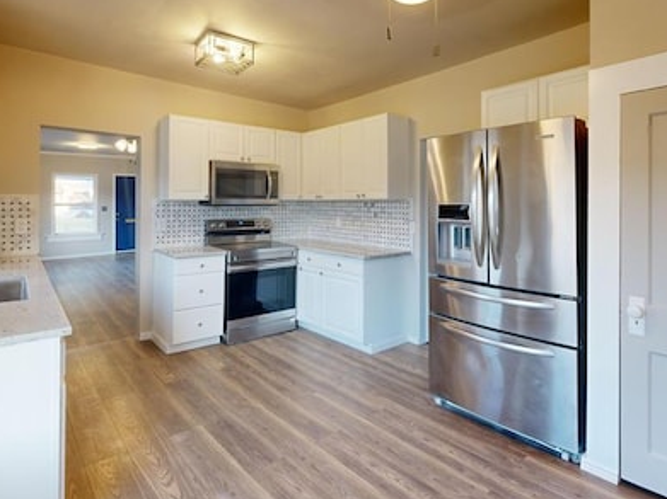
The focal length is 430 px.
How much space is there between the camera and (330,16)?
8.97ft

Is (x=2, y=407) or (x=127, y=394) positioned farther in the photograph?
(x=127, y=394)

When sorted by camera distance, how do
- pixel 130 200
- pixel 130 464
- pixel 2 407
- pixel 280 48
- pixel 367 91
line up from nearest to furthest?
1. pixel 2 407
2. pixel 130 464
3. pixel 280 48
4. pixel 367 91
5. pixel 130 200

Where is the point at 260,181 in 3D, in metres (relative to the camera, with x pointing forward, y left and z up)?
(4.34, 0.73, 0.70)

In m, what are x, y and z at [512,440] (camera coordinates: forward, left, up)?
(2.40, -1.01, -1.07)

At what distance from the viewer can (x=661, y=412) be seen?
187 centimetres

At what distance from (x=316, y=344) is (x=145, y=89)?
2868 millimetres

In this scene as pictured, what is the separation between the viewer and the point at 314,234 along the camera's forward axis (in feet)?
16.7

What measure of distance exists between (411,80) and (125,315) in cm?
406

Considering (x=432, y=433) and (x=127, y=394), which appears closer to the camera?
(x=432, y=433)

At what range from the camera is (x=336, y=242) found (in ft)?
15.6

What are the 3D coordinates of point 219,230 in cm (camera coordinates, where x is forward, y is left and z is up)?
(447, 118, 20)

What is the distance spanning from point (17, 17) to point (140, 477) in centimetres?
293

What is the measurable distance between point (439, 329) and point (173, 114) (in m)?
3.04

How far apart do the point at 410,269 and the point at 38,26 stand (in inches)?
135

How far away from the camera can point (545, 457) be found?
2237mm

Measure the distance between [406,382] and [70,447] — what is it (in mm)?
2125

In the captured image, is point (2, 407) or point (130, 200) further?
point (130, 200)

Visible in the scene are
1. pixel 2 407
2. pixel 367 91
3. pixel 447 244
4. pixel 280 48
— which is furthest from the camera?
pixel 367 91

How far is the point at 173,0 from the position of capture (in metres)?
2.55

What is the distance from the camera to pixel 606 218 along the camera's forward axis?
198 centimetres

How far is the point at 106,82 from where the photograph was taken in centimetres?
380

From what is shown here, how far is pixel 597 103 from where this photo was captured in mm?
1973
